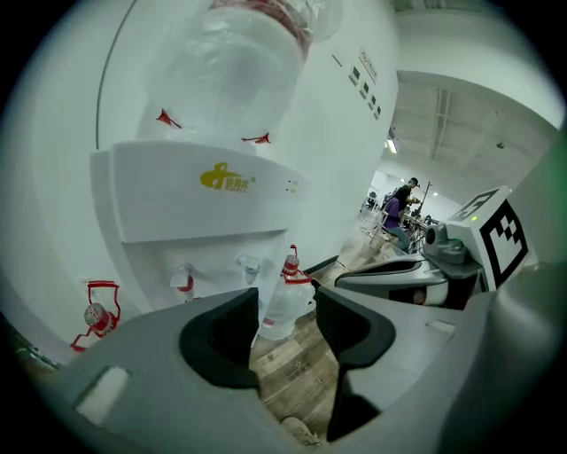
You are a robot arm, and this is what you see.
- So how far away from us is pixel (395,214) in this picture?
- 180.8cm
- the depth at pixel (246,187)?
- 15.6cm
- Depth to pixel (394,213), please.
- 180.9cm
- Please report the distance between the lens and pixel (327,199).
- 79.7cm
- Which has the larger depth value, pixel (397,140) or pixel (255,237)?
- pixel (397,140)
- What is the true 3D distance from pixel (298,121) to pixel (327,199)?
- 48.2cm
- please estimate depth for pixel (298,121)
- 43.2cm
